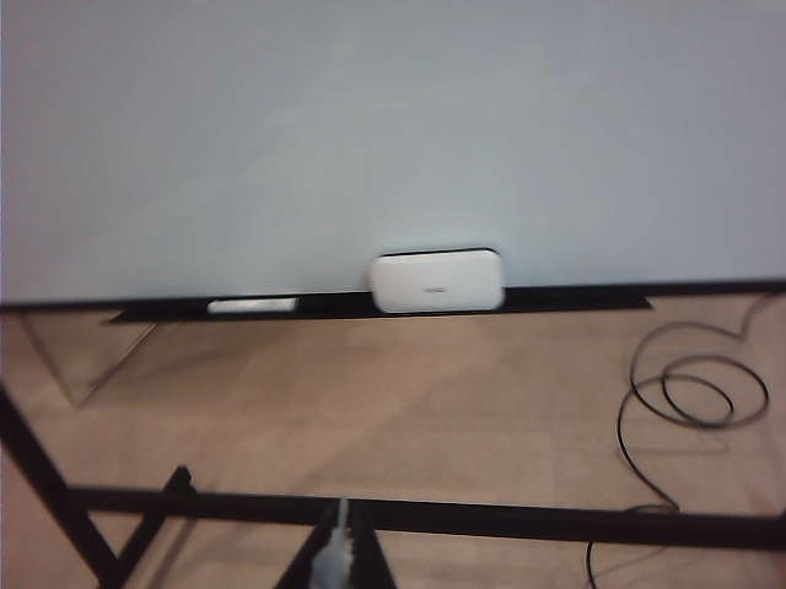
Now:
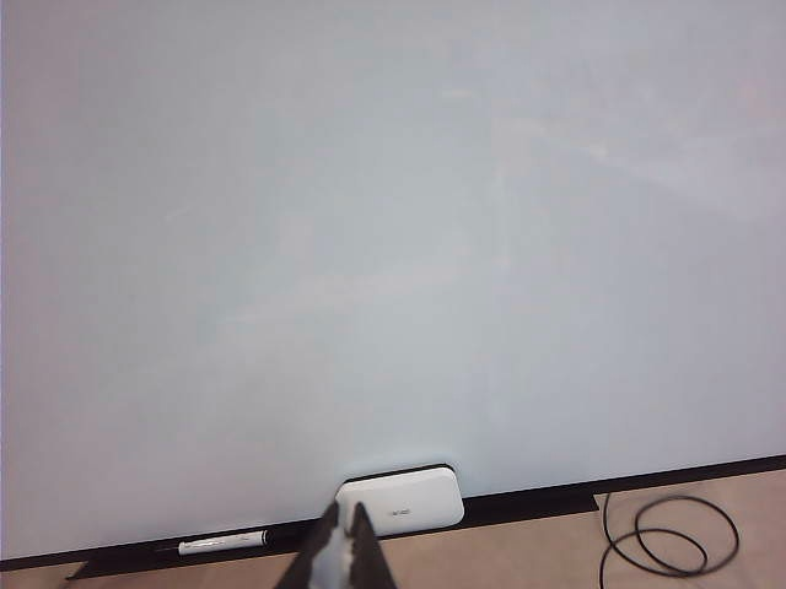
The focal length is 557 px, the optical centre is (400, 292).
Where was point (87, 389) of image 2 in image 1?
[115, 125]
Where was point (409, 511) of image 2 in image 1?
[444, 289]
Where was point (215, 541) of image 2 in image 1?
[245, 303]
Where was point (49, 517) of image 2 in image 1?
[82, 263]
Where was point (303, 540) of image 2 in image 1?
[332, 308]
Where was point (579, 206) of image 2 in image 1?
out of view
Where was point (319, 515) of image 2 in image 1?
[351, 290]
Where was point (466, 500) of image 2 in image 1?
[505, 289]
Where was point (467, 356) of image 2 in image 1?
[534, 121]
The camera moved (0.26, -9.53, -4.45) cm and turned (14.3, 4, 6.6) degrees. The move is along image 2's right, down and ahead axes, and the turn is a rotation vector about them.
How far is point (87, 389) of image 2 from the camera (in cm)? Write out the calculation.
In image 1: (115, 125)
Lens distortion: small
With the camera's turn undone = (115, 125) rotated by (-14.3, -4, -6.6) degrees = (66, 301)
Shift in y = 301 − 389 = -88 px
Pixels from centre = 301 − 292 = 9 px
Depth = (focal length × move down − pixels from centre × move ahead) ÷ shift = (557 × (-9.53) − 9 × (-4.45)) ÷ (-88) = (-5308.21 − (-40.05)) ÷ (-88) = -5268.16 ÷ (-88) = 59.9 cm
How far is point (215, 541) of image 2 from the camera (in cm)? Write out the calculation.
In image 1: (245, 303)
Lens distortion: small
With the camera's turn undone = (245, 303) rotated by (-14.3, -4, -6.6) degrees = (205, 469)
Shift in y = 469 − 541 = -72 px
Pixels from centre = 469 − 292 = 177 px
Depth = (focal length × move down − pixels from centre × move ahead) ÷ shift = (557 × (-9.53) − 177 × (-4.45)) ÷ (-72) = (-5308.21 − (-787.65)) ÷ (-72) = -4520.56 ÷ (-72) = 62.8 cm
